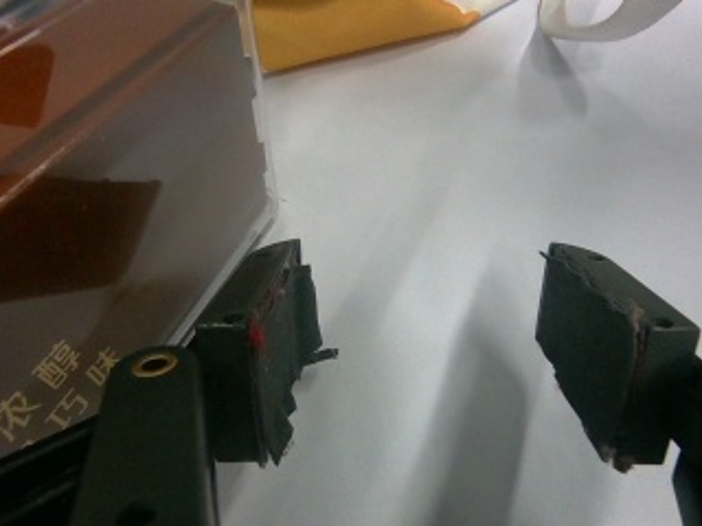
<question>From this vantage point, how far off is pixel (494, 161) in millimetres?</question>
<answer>Approximately 154 millimeters.</answer>
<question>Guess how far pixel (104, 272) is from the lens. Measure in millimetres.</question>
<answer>82 millimeters from the camera.</answer>
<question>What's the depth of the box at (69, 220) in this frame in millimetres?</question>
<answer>That's 72 millimeters.</answer>
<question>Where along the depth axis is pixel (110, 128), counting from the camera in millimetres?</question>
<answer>I'd say 74 millimeters.</answer>
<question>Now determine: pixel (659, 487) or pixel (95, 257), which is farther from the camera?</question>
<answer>pixel (659, 487)</answer>
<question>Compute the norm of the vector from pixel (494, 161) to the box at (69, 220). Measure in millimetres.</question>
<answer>Straight line: 124 millimeters.</answer>
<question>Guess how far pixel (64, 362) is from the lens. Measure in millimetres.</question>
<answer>Maybe 79 millimeters.</answer>
